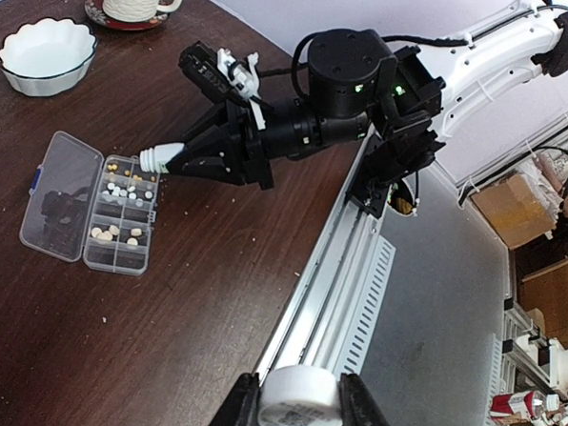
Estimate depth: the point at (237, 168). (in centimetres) It's about 30.0 centimetres away.
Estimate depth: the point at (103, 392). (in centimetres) It's about 23.0 centimetres away.
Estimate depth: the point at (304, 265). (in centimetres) It's about 40.2 centimetres away.
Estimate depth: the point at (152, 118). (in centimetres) It's about 38.9 centimetres away.
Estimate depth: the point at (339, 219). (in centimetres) It's about 46.7 centimetres away.
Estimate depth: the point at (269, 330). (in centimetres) It's about 33.9 centimetres away.
